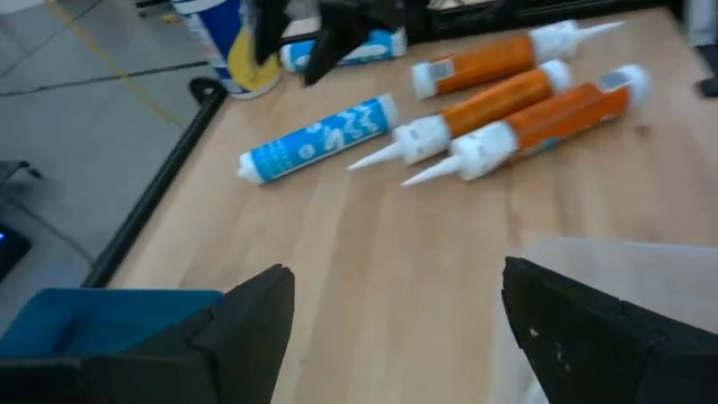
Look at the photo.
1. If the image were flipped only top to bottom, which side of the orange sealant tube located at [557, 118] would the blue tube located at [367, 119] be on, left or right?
left
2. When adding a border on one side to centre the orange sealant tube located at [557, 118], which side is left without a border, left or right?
left
